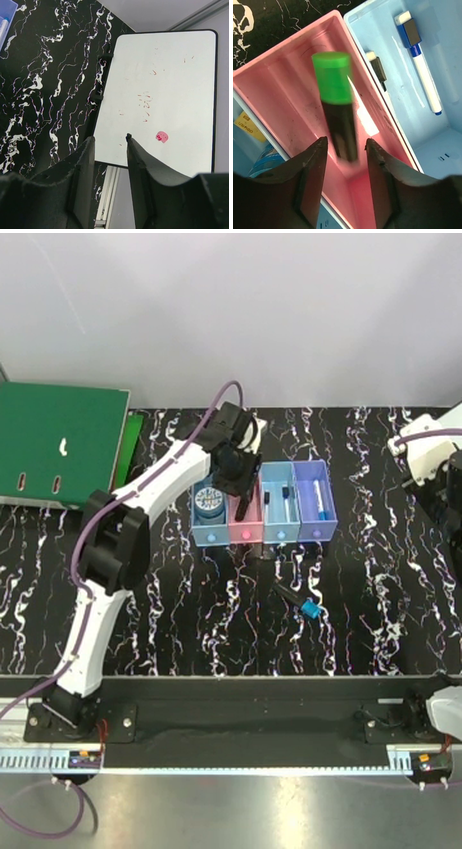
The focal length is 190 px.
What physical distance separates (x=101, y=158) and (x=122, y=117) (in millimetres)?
120

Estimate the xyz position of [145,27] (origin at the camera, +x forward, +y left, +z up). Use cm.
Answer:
(69.1, -11.3, 32.0)

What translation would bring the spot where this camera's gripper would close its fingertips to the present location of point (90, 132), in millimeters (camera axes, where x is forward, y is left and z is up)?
(381, 65, -30)

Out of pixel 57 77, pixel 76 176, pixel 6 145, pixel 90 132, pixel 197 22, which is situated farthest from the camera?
pixel 197 22

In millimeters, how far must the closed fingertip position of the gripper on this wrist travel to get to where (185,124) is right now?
347

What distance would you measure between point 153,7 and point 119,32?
0.14 meters

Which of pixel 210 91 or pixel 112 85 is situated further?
pixel 112 85

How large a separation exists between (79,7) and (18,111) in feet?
1.22

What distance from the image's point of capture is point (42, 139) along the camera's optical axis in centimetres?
44.7

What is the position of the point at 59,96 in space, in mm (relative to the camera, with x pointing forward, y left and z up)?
(490, 144, 47)

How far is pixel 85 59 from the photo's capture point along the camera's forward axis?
55.5cm

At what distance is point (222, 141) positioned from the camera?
0.42 m

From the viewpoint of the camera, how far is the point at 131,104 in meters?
0.51

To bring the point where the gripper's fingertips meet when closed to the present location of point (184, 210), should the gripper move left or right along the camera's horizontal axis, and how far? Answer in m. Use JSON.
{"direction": "right", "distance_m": 0.019}

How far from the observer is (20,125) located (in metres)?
0.42

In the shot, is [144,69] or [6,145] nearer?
[6,145]

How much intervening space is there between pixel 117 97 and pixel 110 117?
0.06m

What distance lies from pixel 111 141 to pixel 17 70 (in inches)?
11.19

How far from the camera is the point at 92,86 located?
556 millimetres

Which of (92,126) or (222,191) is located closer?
(222,191)

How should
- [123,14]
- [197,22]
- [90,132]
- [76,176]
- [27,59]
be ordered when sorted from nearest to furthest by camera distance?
1. [76,176]
2. [27,59]
3. [90,132]
4. [197,22]
5. [123,14]

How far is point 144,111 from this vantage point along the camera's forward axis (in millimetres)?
491

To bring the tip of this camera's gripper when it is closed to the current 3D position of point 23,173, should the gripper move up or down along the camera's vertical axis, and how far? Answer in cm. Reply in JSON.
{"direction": "down", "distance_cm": 11.2}

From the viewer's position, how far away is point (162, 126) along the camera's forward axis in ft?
1.52

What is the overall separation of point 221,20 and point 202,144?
365 mm

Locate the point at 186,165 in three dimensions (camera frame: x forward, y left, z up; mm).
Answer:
(415, -161, -113)

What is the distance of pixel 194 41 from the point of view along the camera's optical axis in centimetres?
52.7
